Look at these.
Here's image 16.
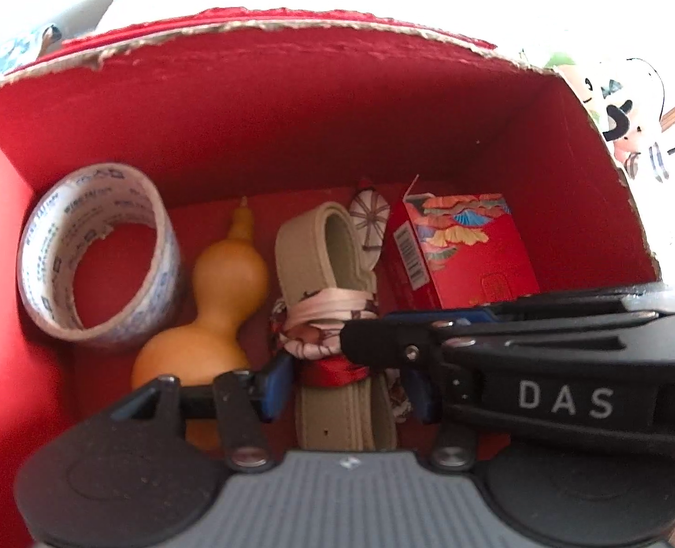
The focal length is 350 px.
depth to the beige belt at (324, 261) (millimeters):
149
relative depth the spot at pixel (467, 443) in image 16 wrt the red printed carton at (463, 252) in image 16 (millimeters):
-118
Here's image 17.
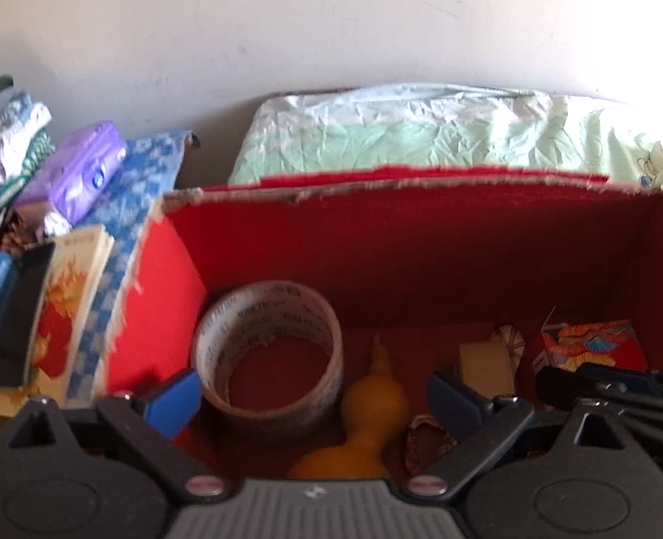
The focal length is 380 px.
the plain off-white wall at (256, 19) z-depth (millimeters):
441
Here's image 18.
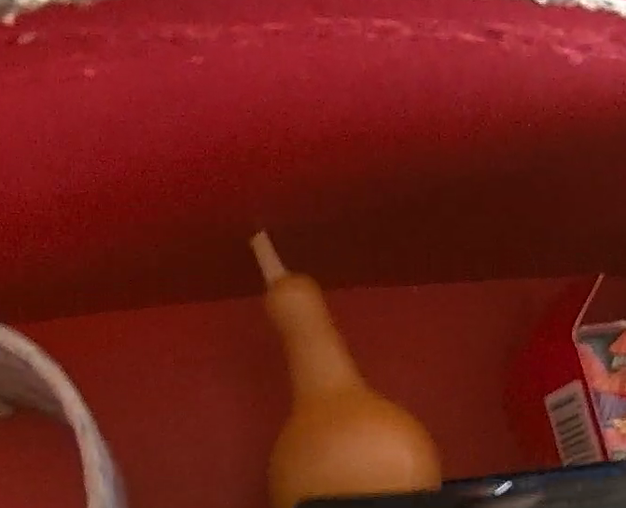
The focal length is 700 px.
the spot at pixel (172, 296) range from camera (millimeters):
197
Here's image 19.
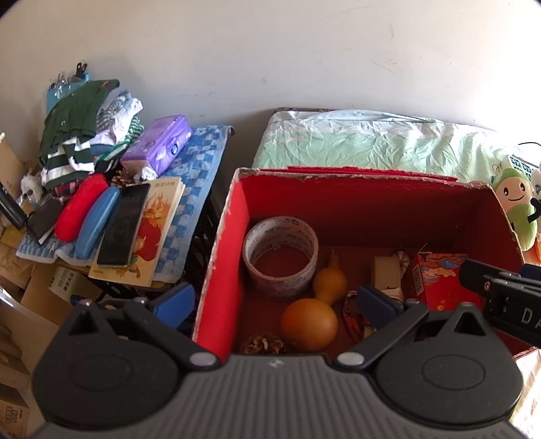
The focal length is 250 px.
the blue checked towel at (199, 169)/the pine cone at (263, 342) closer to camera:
pine cone
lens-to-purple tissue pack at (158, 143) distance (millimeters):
451
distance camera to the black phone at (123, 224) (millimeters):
375
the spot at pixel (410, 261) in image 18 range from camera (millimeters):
202
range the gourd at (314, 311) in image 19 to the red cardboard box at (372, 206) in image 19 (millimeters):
127
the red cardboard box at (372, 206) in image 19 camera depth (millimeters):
261
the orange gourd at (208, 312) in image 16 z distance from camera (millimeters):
145
